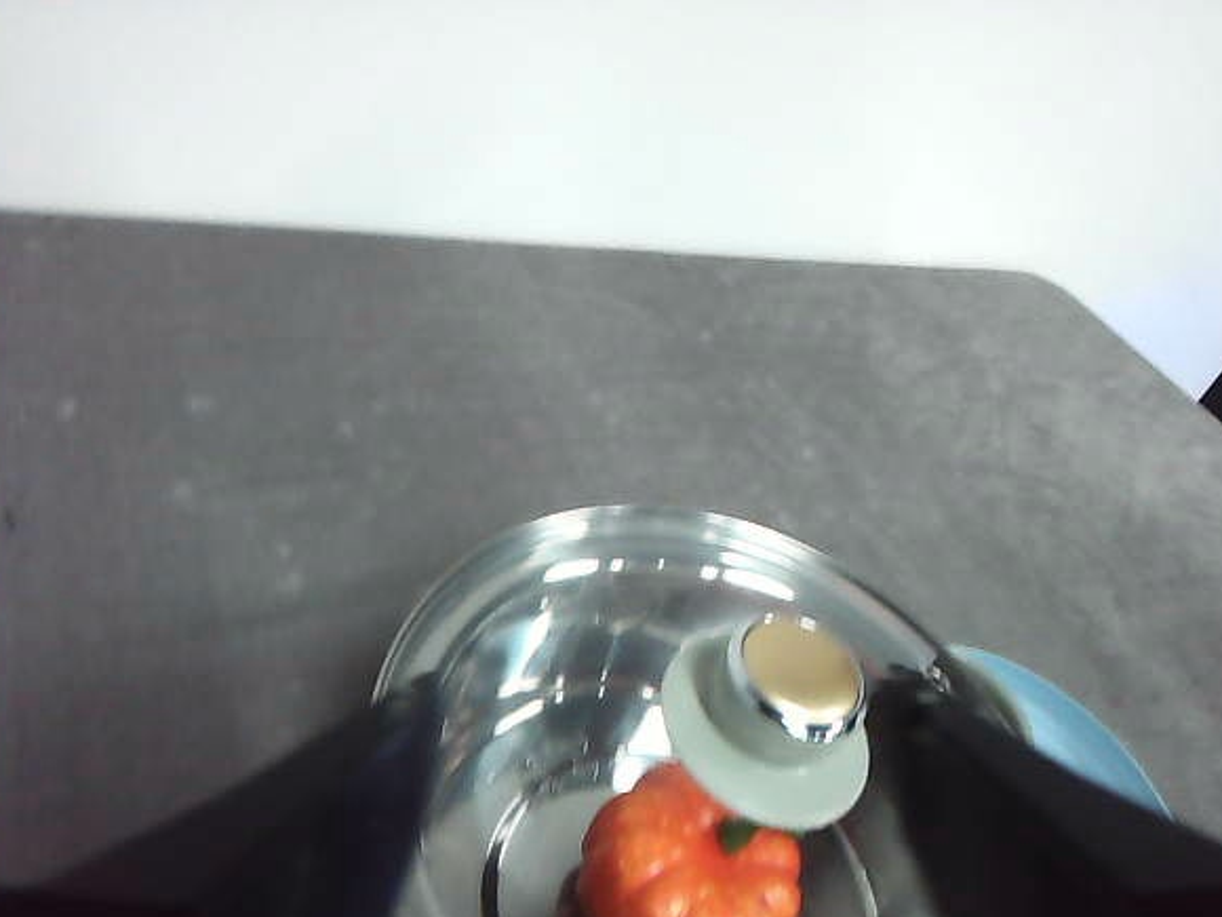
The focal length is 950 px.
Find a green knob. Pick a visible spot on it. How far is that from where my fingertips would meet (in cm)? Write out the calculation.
Where the fingertips would meet: pixel (662, 700), depth: about 13.3 cm
Green knob: pixel (786, 707), depth: about 26.9 cm
Ahead = object depth - fingertip depth = 26.9 - 13.3 = 13.6 cm
Right of the fingertips: about 3.5 cm
Down from the fingertips: about 2.9 cm
Distance = sqrt(ahead^2 + right^2 + down^2) = sqrt(13.6^2 + 3.5^2 + 2.9^2) = 14.3 cm
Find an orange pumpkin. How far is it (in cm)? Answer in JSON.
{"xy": [677, 896], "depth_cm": 31.2}
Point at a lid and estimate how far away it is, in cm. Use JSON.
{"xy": [542, 635], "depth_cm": 37.3}
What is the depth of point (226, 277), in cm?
64.8
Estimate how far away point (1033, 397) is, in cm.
89.7
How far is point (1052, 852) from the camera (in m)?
0.087
